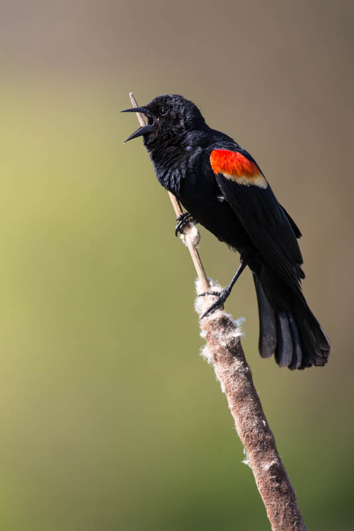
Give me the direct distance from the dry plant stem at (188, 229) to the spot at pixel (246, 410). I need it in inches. Roughly 6.6in
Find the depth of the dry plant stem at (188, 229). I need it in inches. Roughly 22.0in
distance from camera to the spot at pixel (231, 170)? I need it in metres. Roughly 0.520m
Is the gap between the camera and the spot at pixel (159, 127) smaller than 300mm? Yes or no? No
